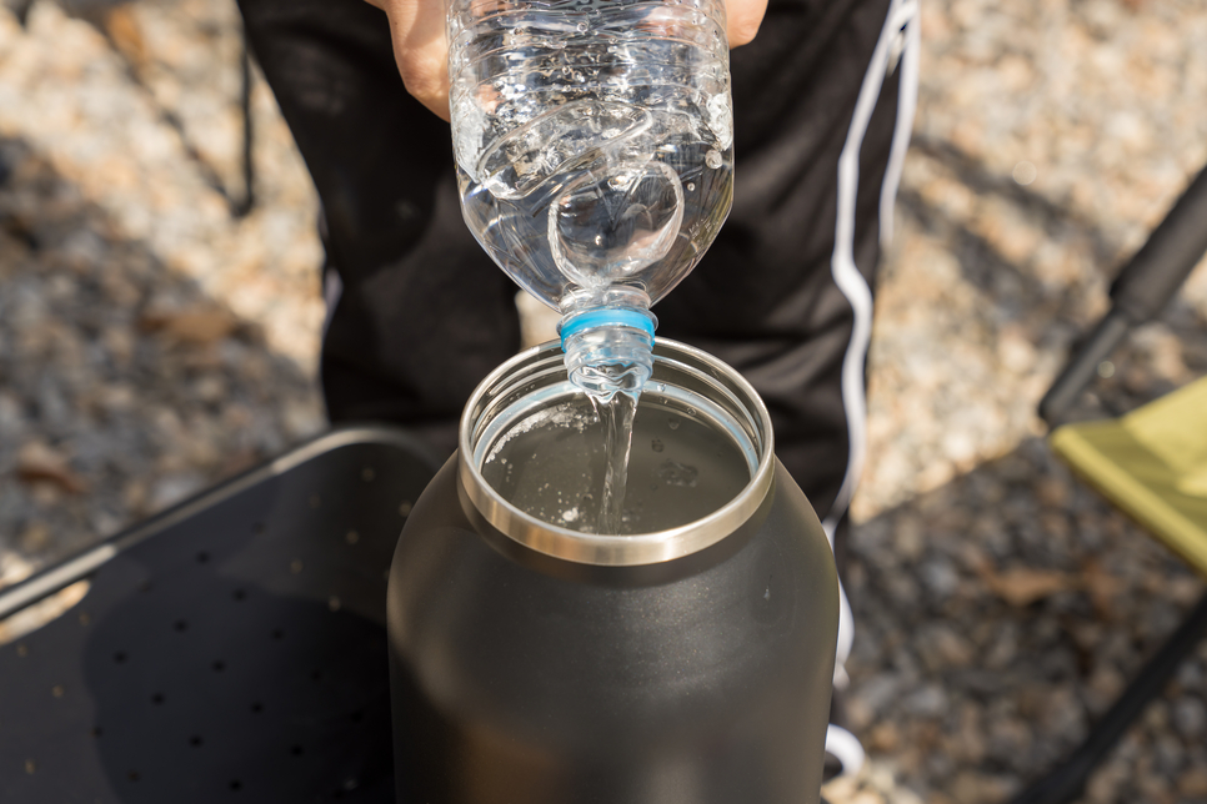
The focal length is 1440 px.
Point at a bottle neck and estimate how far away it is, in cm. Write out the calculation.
Position in the image: (609, 350)
Edges: (561, 336), (652, 362)
Apparent span = √((652 - 561)² + (362 - 336)²) = 95 px
Real span ≈ 3.0 cm
Depth = focal length · real span / apparent span = 1440 · 3.0 / 95 = 45.5 cm
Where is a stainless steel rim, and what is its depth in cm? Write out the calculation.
Position in the image: (617, 543)
Edges: (460, 478), (772, 461)
Apparent span = √((772 - 460)² + (478 - 461)²) = 312 px
Real span ≈ 9.1 cm
Depth = focal length · real span / apparent span = 1440 · 9.1 / 312 = 42.0 cm
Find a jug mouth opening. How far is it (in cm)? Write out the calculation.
Position in the image: (662, 398)
Edges: (460, 451), (772, 458)
Apparent span = √((772 - 460)² + (458 - 451)²) = 312 px
Real span ≈ 10.1 cm
Depth = focal length · real span / apparent span = 1440 · 10.1 / 312 = 46.6 cm
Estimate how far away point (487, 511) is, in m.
0.420
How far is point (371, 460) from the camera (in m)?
0.675
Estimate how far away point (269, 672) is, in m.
0.590
